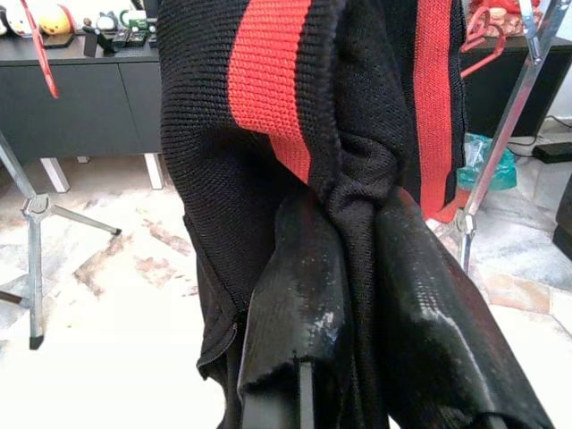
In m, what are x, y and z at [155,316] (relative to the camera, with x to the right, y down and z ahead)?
(-0.356, 0.288, 0.965)

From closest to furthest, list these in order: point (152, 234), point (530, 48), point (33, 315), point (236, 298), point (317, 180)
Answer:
point (317, 180) < point (236, 298) < point (530, 48) < point (33, 315) < point (152, 234)

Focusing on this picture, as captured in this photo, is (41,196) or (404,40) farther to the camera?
(41,196)

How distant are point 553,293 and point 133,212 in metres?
1.392

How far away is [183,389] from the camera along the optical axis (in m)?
0.816

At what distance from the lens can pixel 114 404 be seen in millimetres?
793

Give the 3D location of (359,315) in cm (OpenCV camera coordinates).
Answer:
(1.3, 1.8, 6.2)

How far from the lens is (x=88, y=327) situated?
3.082 ft

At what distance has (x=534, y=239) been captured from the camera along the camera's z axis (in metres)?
1.200

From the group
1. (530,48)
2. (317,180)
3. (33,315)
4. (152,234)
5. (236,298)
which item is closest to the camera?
(317,180)

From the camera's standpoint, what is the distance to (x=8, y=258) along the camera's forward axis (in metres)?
1.130

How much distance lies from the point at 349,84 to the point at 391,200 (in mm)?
25

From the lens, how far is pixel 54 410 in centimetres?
78.4

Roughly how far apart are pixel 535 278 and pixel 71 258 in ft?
4.744

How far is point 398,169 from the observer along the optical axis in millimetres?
76

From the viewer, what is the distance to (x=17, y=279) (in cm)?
106.3

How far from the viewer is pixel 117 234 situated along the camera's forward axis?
1219 mm

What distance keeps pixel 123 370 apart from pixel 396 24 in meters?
0.969

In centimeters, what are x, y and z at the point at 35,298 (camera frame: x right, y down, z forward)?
(-62.5, 21.8, 87.7)

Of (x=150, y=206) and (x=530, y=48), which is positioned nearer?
(x=530, y=48)

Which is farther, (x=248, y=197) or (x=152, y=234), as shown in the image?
(x=152, y=234)

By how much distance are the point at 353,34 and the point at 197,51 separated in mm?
32

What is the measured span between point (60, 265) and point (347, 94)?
127.8 cm
